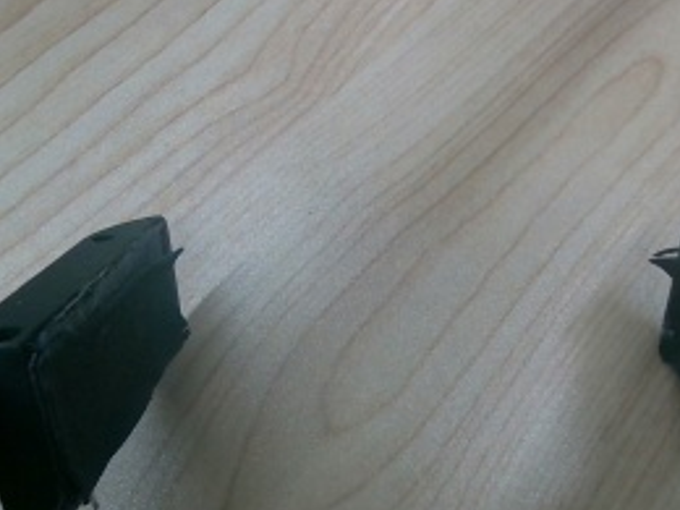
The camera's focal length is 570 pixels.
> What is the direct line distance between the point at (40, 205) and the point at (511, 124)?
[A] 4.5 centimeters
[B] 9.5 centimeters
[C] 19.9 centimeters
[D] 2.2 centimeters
[B] 9.5 centimeters
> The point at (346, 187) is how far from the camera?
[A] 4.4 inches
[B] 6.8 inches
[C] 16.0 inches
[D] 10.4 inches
[A] 4.4 inches
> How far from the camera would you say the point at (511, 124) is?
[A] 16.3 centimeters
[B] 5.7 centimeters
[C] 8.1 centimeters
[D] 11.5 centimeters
[D] 11.5 centimeters
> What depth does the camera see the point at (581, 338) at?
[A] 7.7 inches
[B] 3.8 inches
[B] 3.8 inches
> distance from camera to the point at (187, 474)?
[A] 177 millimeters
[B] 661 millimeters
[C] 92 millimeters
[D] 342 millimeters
[C] 92 millimeters
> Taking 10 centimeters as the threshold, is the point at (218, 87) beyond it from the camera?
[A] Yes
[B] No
[A] Yes
